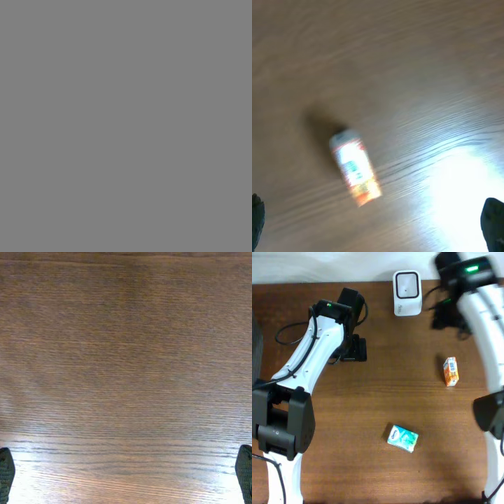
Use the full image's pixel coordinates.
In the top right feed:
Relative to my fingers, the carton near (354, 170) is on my left.
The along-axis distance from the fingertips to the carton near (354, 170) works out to 12 cm.
